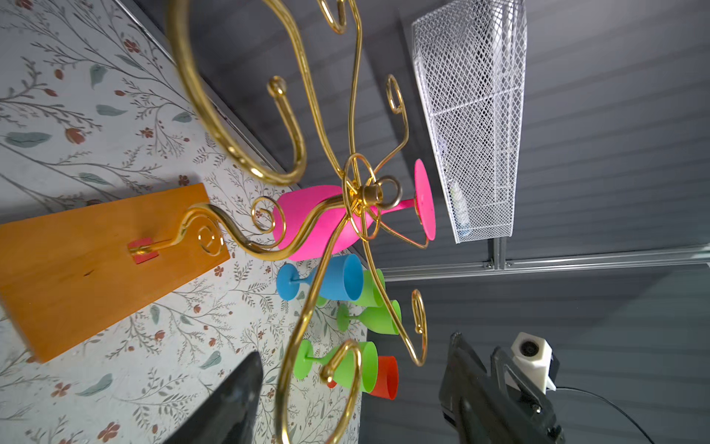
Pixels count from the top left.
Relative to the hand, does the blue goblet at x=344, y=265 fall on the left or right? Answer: Left
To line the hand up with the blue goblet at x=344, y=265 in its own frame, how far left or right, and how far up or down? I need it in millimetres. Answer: 19 millimetres to the left / 184 millimetres down
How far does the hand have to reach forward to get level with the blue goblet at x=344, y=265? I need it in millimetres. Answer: 309 millimetres
